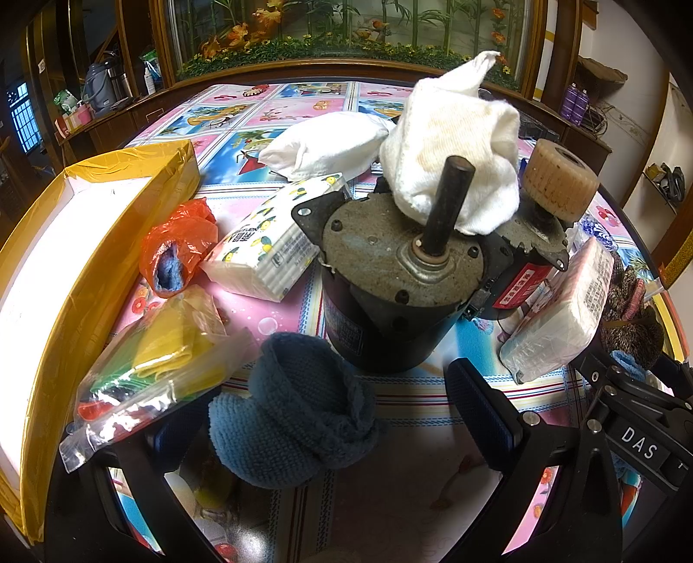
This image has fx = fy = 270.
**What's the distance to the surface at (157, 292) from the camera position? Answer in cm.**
~11.0 cm.

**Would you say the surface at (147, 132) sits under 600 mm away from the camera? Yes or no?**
Yes.

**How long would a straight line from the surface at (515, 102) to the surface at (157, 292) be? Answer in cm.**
~149.2 cm.

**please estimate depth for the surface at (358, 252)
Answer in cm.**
~8.2 cm.

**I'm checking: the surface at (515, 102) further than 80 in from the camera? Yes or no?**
No.

